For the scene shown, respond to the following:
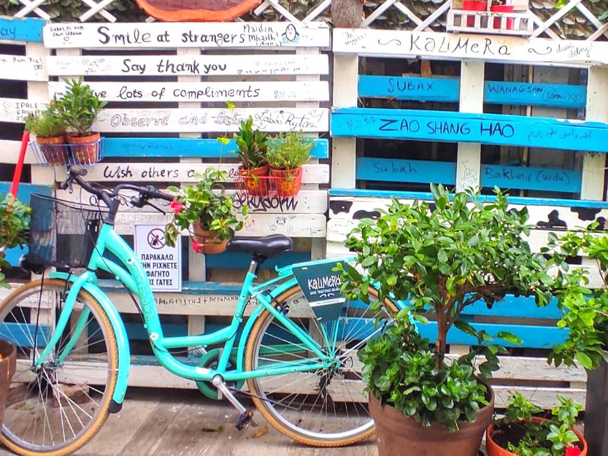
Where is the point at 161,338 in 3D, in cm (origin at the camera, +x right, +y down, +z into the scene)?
(-75, 58, 344)

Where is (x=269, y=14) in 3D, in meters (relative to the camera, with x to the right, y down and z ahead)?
(-0.19, -1.18, 3.60)

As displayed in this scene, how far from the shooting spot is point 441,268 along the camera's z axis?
93.7 inches

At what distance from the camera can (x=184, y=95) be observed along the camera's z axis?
3.64 meters

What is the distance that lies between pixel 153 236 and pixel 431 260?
1.89 metres

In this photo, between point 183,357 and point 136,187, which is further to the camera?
point 183,357

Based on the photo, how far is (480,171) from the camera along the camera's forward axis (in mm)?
3766

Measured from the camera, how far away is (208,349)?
12.9ft

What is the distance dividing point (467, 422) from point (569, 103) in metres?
1.99

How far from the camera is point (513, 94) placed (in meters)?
3.67

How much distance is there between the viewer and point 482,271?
2537 millimetres

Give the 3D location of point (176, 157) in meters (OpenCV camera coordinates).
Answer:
(-0.74, -0.41, 3.80)

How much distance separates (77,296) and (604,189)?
2.93m

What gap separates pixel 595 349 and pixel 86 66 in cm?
293

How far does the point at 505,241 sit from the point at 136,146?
215 centimetres

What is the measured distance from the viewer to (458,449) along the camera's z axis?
2.65 metres

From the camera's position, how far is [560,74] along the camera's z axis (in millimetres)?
3762

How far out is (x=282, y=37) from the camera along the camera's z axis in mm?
3547

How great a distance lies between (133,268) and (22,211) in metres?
0.65
